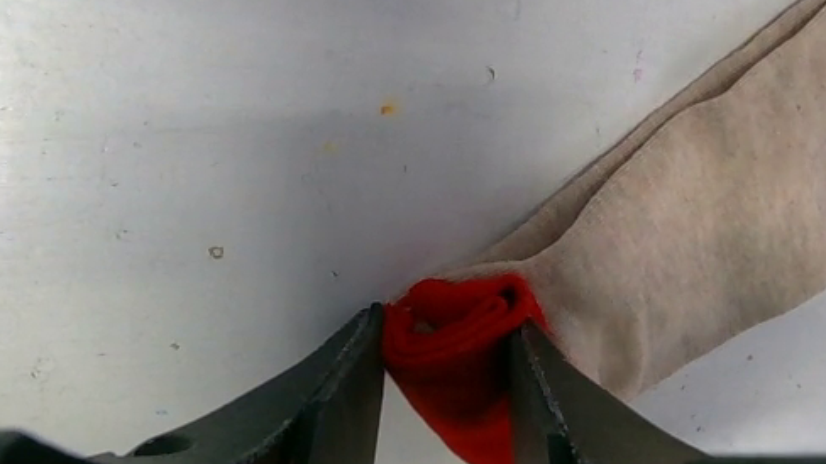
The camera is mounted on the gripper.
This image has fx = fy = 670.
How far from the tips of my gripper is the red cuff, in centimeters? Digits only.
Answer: 0.9
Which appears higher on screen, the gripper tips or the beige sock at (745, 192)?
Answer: the beige sock at (745, 192)
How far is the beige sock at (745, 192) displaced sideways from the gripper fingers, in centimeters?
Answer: 7.8 to the right
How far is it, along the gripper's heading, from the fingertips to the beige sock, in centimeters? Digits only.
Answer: 4.3
